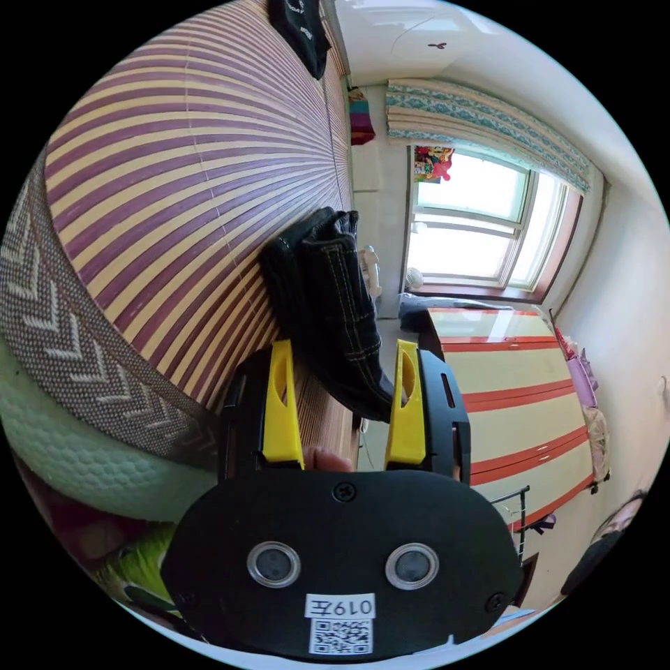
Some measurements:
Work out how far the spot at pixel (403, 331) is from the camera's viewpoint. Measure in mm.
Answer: 2555 millimetres.
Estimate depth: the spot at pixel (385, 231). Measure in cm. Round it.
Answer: 180 centimetres.
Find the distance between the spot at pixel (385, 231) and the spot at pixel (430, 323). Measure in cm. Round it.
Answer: 107 centimetres.
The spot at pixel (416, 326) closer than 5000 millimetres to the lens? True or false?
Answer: True.
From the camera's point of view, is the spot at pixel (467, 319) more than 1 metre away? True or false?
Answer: True.
